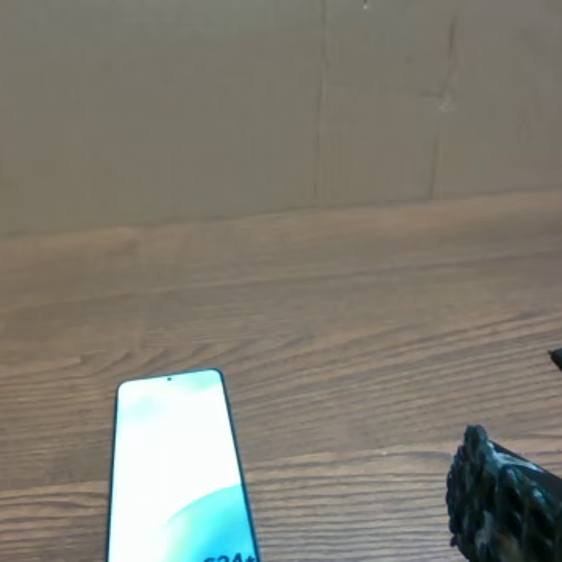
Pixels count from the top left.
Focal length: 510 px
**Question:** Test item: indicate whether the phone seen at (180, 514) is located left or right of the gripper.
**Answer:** It's left for the phone seen at (180, 514).

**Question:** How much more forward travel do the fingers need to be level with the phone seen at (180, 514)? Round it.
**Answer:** 11 centimetres from the fingertips.

